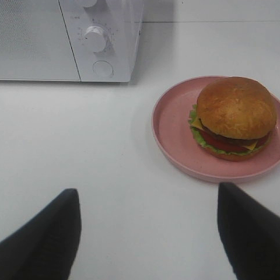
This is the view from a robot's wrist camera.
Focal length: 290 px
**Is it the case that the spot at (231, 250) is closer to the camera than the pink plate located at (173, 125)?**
Yes.

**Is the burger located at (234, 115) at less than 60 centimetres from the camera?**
Yes.

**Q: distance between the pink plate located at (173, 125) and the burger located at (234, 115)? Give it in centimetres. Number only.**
12.5

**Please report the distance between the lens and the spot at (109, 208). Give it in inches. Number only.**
15.3

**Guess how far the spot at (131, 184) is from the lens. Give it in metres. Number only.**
0.410

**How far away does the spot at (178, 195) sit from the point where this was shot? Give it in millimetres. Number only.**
394

